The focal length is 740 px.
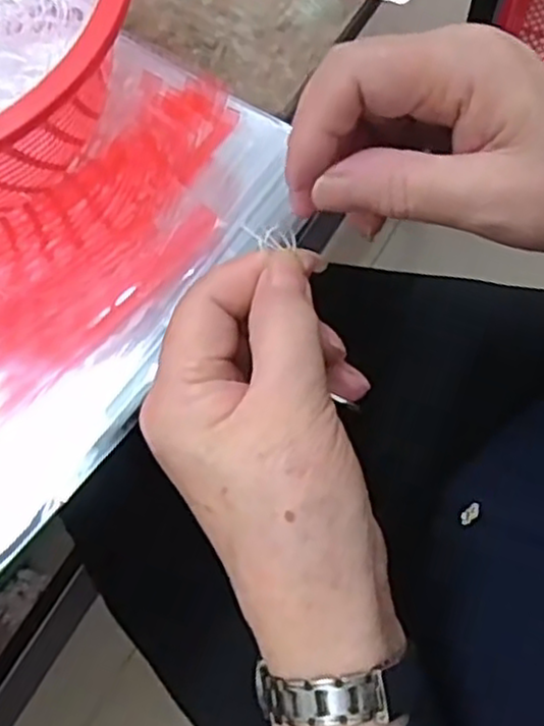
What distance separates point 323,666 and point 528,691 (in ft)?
0.289

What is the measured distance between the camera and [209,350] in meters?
0.237

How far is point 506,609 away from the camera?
0.279 metres

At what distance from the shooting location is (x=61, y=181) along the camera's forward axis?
30.9 cm

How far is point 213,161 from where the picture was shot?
1.008ft

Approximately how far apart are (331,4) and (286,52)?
1.43 inches

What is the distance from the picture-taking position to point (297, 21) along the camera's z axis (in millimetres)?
340

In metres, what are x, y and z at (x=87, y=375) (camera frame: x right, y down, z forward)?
(-0.068, 0.004, 0.285)

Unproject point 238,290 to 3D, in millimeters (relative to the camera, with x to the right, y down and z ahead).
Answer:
(-10, -24, 244)

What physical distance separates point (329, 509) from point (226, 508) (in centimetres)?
3.0

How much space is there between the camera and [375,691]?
0.700ft

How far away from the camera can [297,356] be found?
0.226m

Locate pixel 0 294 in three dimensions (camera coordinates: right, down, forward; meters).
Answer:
(-0.104, -0.027, 0.296)

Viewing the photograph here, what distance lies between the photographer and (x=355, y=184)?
23.3cm

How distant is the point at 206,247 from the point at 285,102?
0.084 metres

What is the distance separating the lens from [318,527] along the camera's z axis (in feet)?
0.704

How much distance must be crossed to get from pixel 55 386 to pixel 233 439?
0.093 m

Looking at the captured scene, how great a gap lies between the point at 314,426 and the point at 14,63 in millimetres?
185
